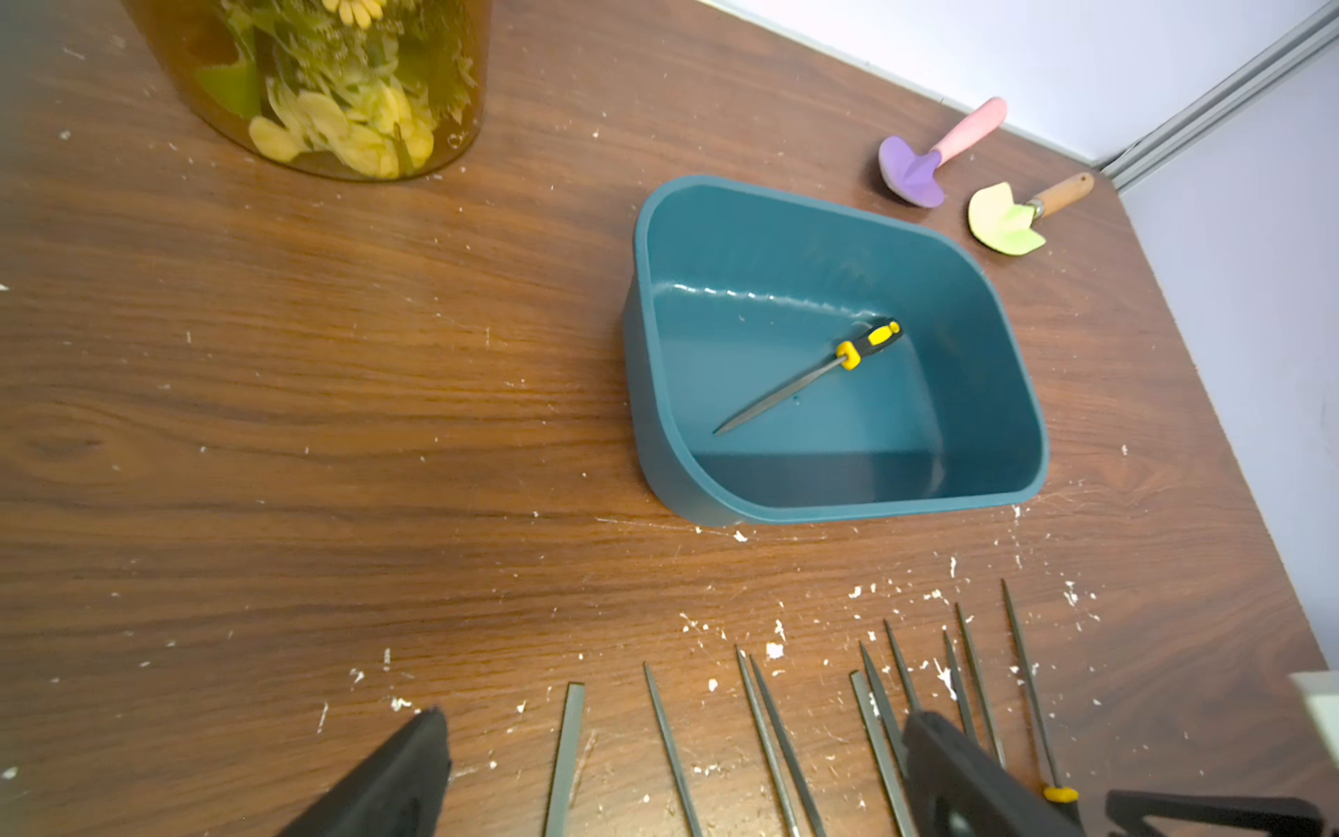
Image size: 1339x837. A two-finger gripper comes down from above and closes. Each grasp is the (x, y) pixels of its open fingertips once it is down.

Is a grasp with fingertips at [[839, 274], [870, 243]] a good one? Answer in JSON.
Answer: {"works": false, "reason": "slips"}

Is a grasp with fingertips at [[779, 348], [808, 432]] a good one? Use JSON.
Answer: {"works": true}

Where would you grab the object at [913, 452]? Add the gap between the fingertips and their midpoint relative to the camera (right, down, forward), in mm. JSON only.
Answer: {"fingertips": [[785, 363], [797, 418]], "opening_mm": 37, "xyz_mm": [78, -36, 304]}

